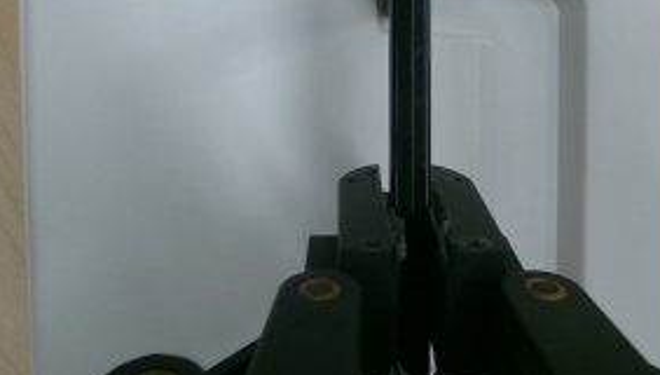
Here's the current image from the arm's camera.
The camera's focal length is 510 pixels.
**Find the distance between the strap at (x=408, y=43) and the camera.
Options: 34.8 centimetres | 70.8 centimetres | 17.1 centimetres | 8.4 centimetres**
8.4 centimetres

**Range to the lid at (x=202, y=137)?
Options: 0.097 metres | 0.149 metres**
0.149 metres

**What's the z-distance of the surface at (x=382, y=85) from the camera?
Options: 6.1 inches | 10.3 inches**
6.1 inches

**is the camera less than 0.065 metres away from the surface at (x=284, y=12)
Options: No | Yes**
No

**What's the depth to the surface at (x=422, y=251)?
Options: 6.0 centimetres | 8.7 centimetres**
8.7 centimetres

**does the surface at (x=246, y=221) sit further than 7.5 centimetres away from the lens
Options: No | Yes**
Yes

